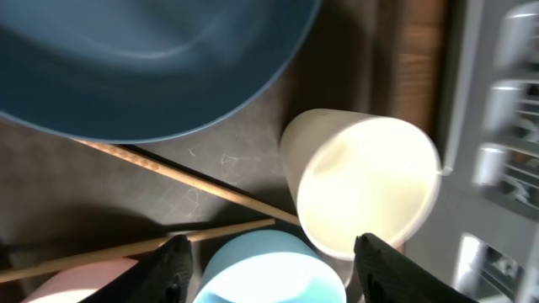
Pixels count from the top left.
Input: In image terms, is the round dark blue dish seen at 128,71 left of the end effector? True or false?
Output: True.
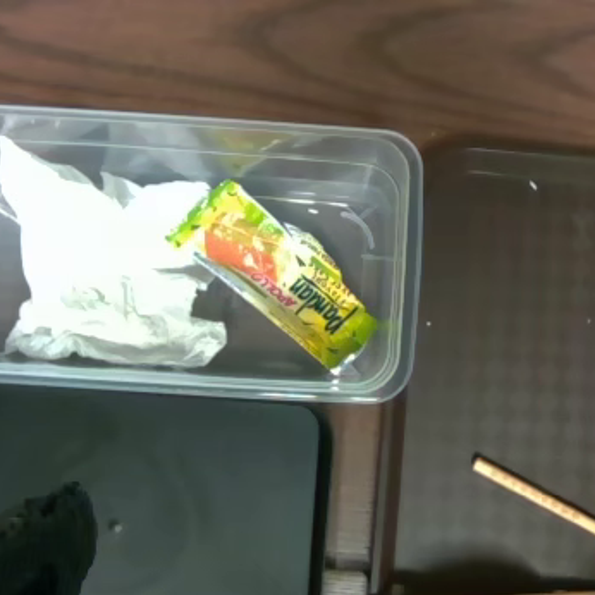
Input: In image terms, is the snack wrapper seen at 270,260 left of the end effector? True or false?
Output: True.
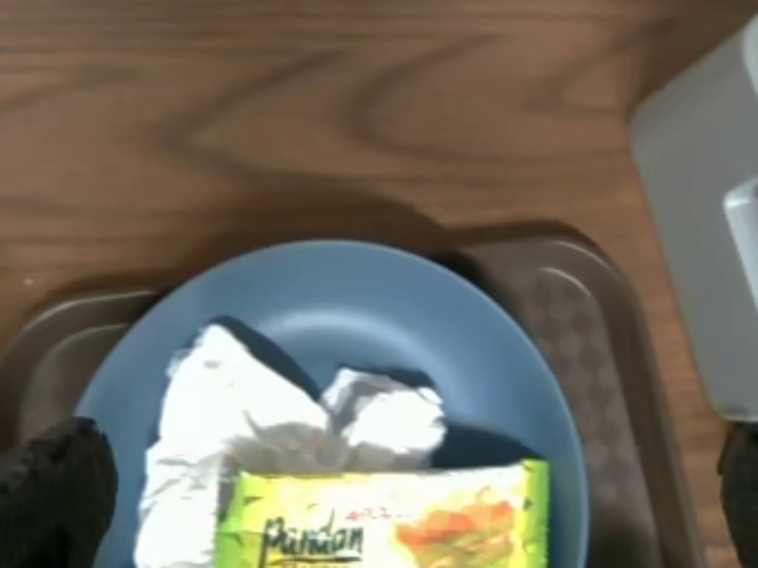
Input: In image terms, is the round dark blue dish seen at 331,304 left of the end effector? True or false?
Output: True.
